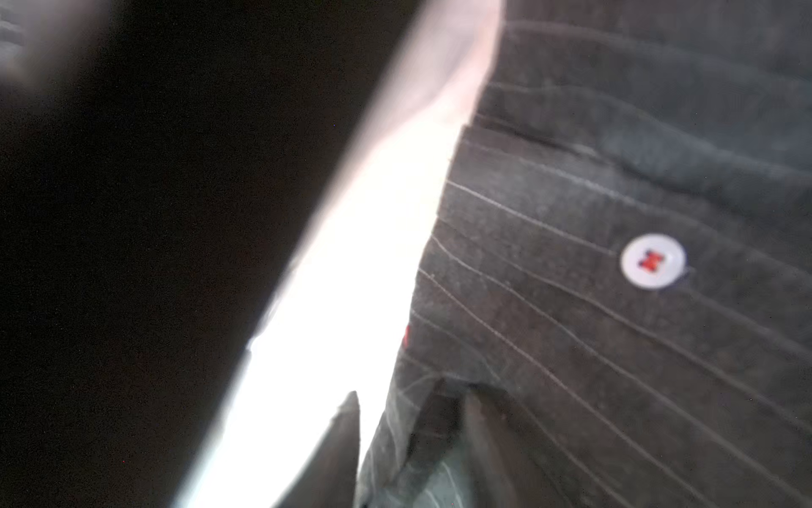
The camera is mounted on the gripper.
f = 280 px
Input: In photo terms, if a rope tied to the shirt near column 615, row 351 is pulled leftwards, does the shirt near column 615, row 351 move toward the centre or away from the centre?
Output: toward the centre
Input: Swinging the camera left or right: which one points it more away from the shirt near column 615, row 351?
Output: left
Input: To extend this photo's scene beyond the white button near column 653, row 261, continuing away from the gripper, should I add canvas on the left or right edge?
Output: right
